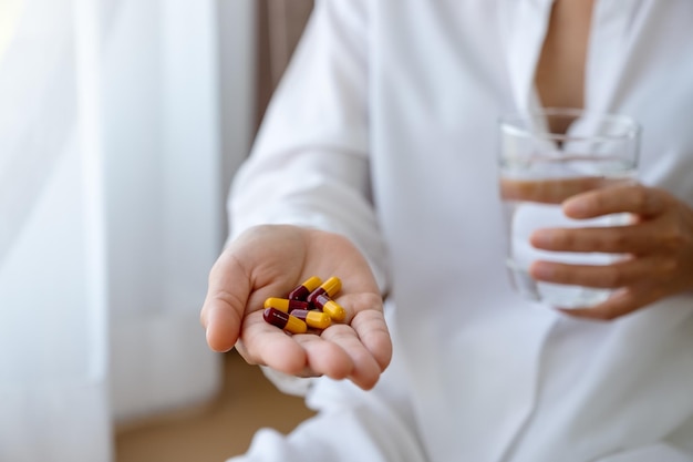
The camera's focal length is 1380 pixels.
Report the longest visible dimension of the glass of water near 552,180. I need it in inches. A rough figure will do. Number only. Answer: 4
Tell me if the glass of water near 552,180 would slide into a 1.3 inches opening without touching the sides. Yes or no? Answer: no
